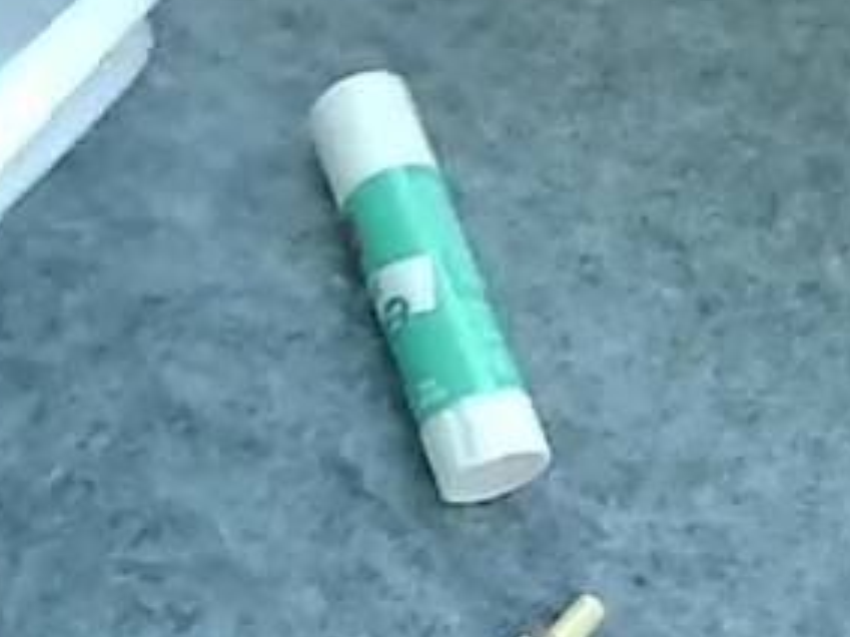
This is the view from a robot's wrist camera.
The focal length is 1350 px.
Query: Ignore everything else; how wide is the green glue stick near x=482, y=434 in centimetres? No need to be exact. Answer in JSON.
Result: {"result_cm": 2}
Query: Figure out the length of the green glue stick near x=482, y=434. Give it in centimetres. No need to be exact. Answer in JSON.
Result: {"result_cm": 9}
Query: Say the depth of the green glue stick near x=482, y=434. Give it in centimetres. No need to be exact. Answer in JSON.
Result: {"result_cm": 23}
